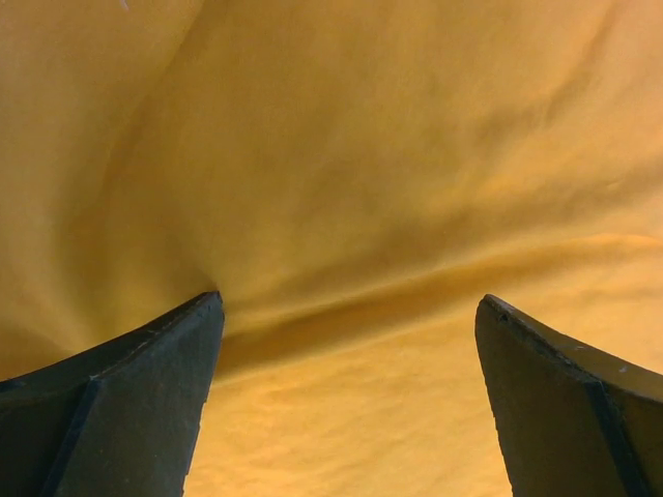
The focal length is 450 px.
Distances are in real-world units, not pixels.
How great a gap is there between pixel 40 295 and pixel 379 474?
0.577 ft

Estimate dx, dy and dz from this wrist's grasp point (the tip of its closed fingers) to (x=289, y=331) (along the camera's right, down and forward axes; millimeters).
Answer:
(-20, 12, 18)

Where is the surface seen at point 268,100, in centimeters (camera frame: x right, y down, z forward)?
(-1.8, -4.3, 13.0)

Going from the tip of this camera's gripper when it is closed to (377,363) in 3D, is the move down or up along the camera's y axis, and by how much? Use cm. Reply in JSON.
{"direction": "down", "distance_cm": 3.0}

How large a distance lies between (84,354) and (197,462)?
107 mm

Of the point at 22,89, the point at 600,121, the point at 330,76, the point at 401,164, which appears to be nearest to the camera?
the point at 22,89

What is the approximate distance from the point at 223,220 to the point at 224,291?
26mm

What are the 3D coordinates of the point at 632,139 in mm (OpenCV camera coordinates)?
(126, -46, 182)

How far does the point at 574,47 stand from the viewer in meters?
0.154

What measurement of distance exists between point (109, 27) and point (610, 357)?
0.137 meters

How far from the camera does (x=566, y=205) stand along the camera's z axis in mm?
186

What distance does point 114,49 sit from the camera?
112 mm

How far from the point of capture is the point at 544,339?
101 mm

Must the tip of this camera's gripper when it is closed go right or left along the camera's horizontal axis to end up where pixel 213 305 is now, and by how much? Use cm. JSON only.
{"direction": "left", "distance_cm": 4.2}

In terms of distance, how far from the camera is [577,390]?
8.0 cm

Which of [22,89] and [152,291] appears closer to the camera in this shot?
[22,89]

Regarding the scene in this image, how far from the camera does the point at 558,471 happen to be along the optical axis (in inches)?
3.46

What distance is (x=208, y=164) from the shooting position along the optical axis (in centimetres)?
13.2

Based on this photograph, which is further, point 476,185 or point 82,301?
point 476,185

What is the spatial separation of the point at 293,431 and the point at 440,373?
7.2 centimetres

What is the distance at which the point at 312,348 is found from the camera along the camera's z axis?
174 millimetres

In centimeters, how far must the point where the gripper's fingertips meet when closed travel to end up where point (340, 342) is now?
3.3

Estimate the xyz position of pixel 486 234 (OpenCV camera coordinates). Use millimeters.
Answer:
(62, -6, 178)

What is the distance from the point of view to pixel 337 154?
0.143 metres

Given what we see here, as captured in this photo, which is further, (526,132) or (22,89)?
(526,132)

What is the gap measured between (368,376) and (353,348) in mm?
18

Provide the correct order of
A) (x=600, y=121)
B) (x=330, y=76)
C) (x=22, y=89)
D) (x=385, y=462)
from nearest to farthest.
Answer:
(x=22, y=89)
(x=330, y=76)
(x=600, y=121)
(x=385, y=462)
